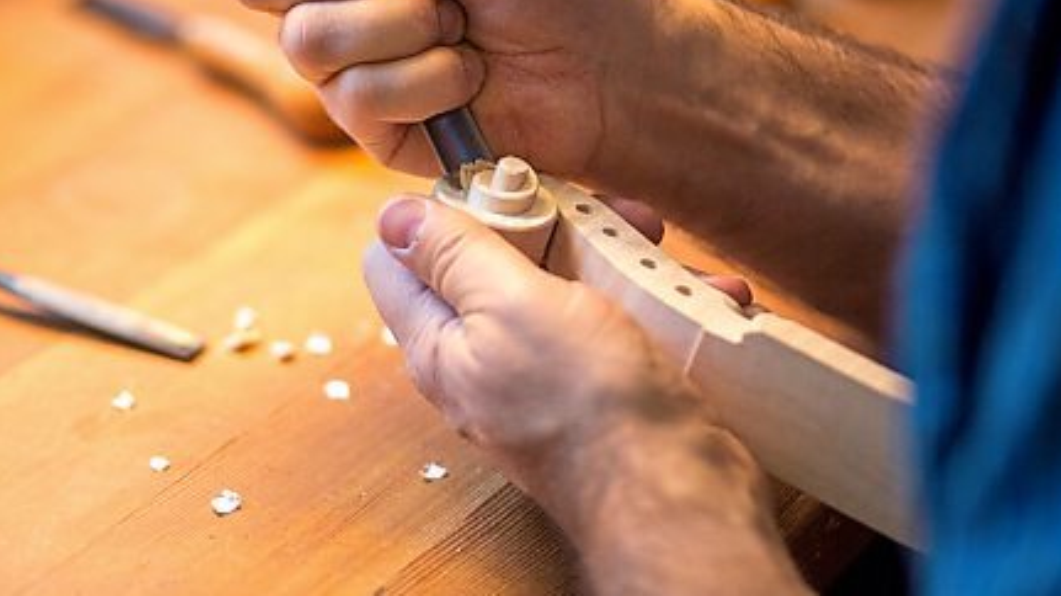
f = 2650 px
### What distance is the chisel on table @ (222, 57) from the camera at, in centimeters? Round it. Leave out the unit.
113

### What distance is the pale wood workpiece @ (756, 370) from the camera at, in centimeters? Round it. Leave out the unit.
84

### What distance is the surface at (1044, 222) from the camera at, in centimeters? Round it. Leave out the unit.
73

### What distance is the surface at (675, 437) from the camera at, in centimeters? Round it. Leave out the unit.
81

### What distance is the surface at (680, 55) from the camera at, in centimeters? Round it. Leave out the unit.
97

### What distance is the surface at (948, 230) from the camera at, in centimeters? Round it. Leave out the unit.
74

